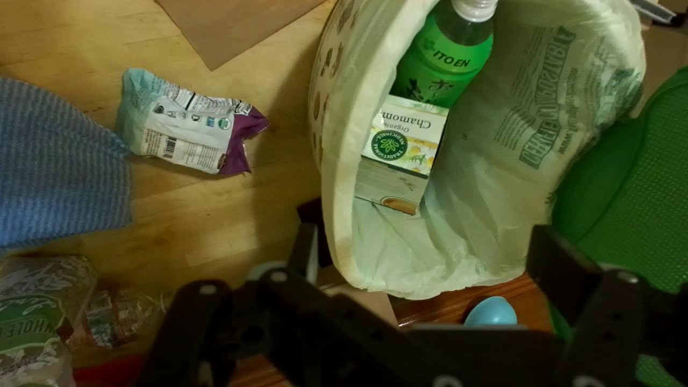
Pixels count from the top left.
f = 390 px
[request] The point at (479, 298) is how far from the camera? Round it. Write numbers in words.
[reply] forty-nine centimetres
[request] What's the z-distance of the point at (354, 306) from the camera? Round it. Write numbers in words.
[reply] nine centimetres
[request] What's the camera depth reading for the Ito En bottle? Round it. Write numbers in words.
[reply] twenty-nine centimetres
